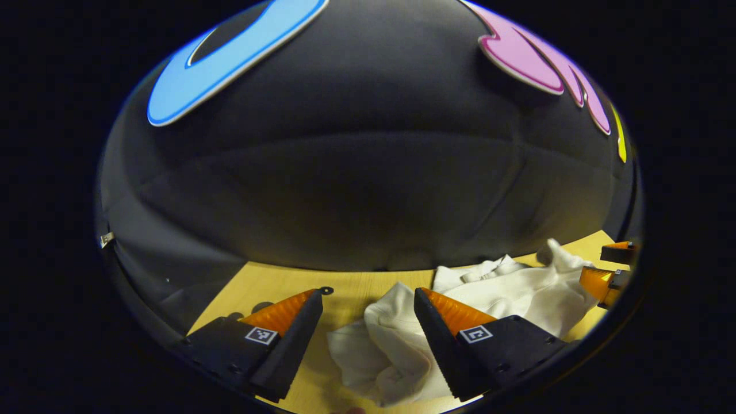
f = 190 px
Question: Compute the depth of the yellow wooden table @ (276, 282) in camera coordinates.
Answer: It's roughly 27.9 centimetres from the lens.

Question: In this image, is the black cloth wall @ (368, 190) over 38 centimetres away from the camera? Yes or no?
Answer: no

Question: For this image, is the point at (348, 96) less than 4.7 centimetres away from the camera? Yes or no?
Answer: no

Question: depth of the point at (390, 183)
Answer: Approximately 15.9 centimetres.

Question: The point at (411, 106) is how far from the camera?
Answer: About 10.9 centimetres from the camera.

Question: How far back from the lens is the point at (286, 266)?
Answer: That's 31.0 centimetres.

